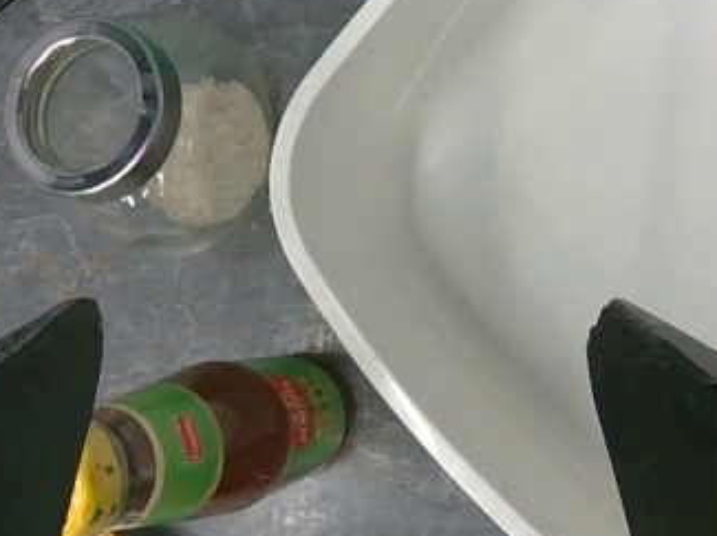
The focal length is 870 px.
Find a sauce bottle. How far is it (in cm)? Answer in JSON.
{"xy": [208, 437], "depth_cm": 25.8}
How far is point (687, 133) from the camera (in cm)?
35.3
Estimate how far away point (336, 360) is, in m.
0.387
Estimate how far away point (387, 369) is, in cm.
29.8
